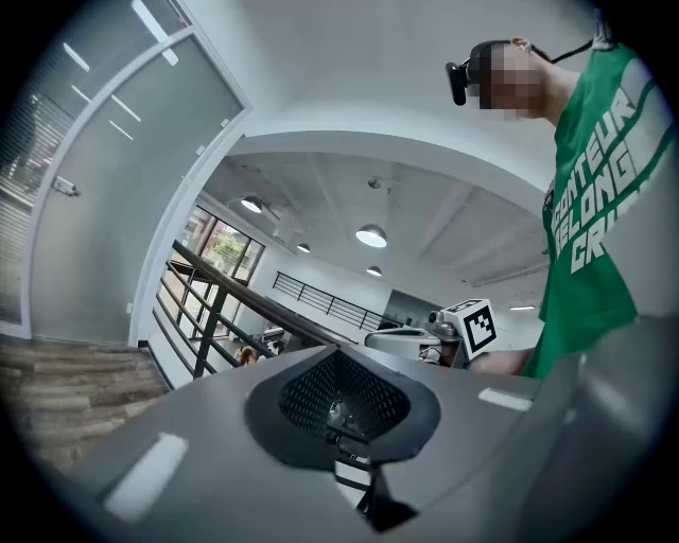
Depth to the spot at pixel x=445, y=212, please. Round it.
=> Approximately 3.0 m.
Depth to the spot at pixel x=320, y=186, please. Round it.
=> Approximately 3.5 m.
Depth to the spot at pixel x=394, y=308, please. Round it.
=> Approximately 5.9 m.
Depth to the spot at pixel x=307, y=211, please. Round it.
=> Approximately 5.1 m.
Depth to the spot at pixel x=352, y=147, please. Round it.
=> Approximately 1.0 m.
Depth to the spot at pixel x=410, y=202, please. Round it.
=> Approximately 3.2 m.
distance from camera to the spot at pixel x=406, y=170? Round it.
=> The spot at pixel x=406, y=170 sits about 2.5 m away.
